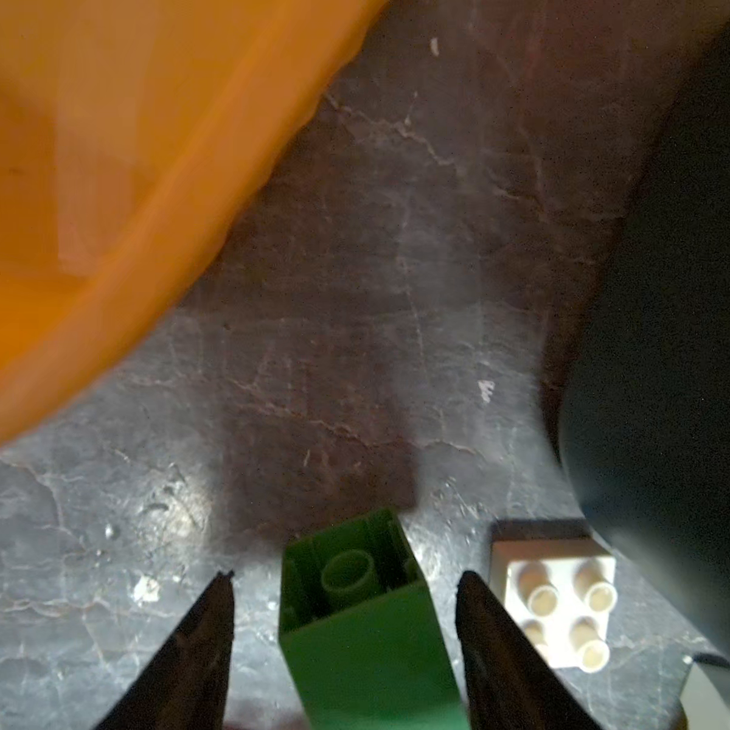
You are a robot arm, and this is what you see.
After the wrist spins the camera half a turn around its viewing axis, where would the white brick at 558,601 be relative to the green brick at 367,637: right or left?
Answer: Left.
Sweeping left in the camera image, does the gripper travel toward or away from the white brick at 558,601?
Answer: Away from.
